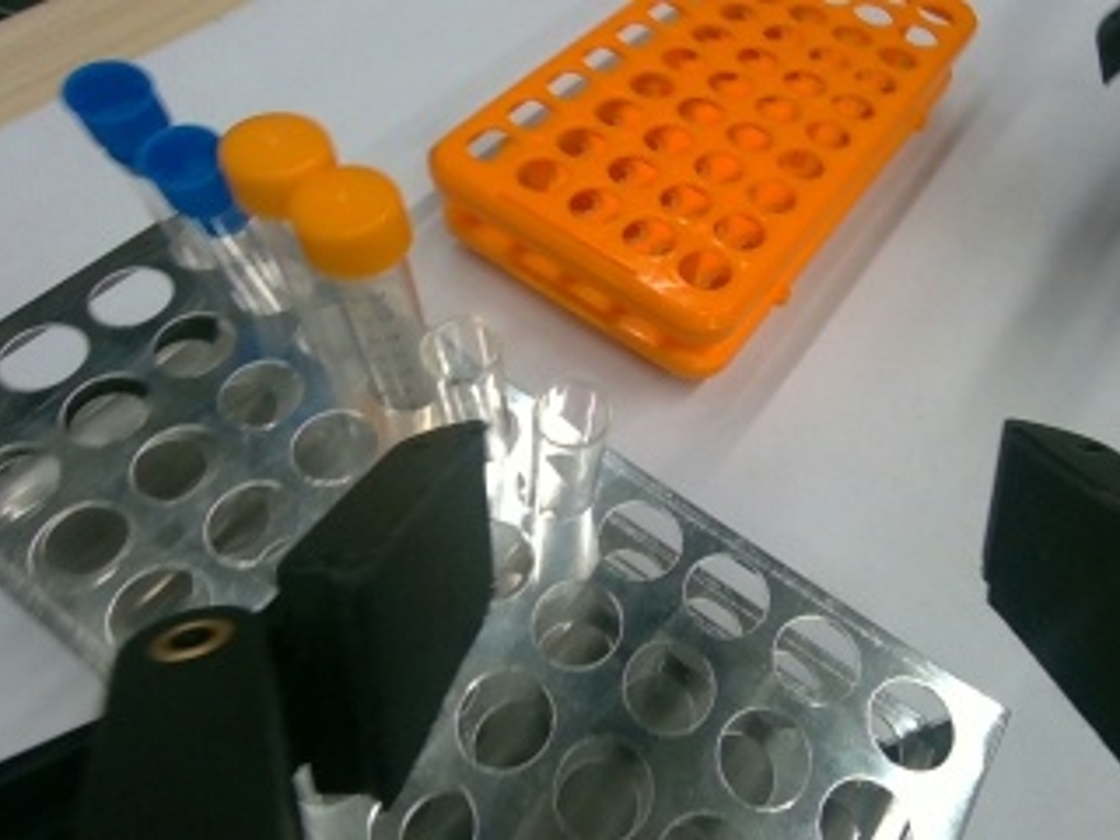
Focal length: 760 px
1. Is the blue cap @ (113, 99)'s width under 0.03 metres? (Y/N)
Y.
